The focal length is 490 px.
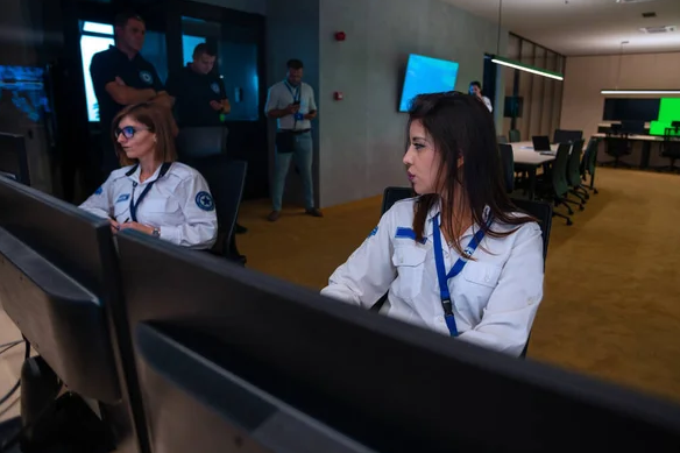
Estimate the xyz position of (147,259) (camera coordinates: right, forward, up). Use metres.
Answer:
(-0.19, 0.48, -0.03)

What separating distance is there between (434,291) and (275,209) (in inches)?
156

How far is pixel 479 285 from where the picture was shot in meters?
1.17

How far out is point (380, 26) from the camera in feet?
19.7

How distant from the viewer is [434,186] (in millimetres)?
1210

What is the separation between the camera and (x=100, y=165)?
4.28 meters

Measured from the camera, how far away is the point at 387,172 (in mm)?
6777

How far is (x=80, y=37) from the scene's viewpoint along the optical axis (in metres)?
4.07

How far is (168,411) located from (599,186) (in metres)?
8.49

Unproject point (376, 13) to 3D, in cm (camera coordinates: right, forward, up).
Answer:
(45, 591, 259)

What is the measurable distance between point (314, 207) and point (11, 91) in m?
2.90

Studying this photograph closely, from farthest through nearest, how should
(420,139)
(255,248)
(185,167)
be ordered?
(255,248) > (185,167) > (420,139)

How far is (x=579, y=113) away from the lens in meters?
12.7

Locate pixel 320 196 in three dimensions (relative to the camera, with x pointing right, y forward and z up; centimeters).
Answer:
(-22, 566, 35)

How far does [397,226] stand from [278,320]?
3.18 ft

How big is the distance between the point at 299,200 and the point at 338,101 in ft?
4.04

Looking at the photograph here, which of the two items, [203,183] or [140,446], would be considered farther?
[203,183]

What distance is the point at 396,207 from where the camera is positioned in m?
1.35

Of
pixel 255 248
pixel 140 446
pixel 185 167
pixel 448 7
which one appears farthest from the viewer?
pixel 448 7

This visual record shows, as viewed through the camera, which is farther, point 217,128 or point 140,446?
point 217,128

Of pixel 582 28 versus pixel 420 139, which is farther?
pixel 582 28

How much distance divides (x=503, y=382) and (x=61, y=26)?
467 centimetres

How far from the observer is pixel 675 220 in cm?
543
